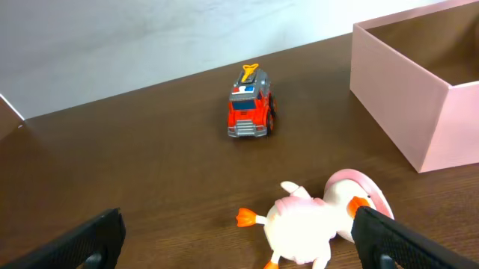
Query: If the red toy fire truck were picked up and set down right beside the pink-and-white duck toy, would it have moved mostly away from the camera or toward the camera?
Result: toward the camera
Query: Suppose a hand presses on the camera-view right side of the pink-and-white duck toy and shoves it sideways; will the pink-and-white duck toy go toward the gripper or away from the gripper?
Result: toward the gripper
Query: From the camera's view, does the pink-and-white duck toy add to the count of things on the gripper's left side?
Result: no
